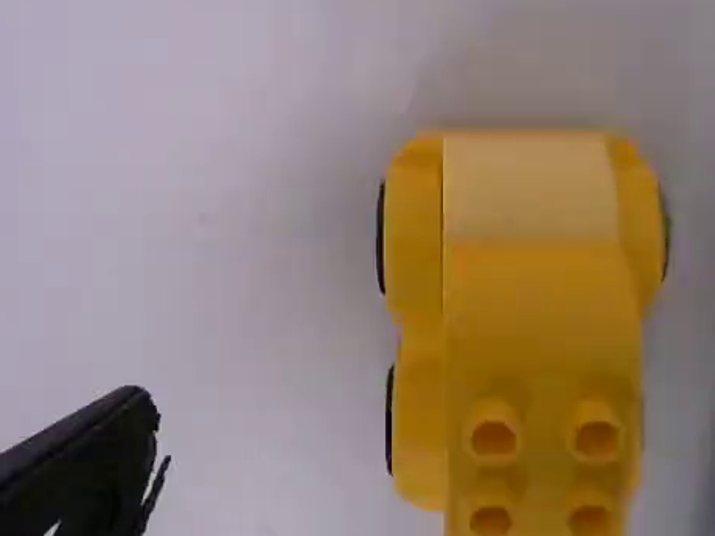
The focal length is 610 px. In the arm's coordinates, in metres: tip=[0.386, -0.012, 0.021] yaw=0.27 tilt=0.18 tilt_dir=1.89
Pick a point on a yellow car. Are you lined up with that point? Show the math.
Yellow car: pixel (535, 299)
Spot straight below the gripper: (447, 418)
Gap right in the image ≈ 0.014 m
Gap up in the image ≈ 0.018 m
Image right, in the arm's axes = (cos(yaw), sin(yaw)) = (cos(0.27), sin(0.27)) = (0.964, 0.267)
Image up, in the arm's axes = (-sin(yaw), cos(yaw)) = (-0.267, 0.964)
Move = gap right · image right + gap up · image up = 0.014 · (0.964, 0.267) + 0.018 · (-0.267, 0.964) = (0.009, 0.021) m
New position = tip + move = (0.386, -0.012) + (0.009, 0.021) = (0.395, 0.009) m
Distance to move = √(0.009² + 0.021²) = 0.023 m
Lined up (within 0.02 m)? 0.023 ≥ 0.02, so no
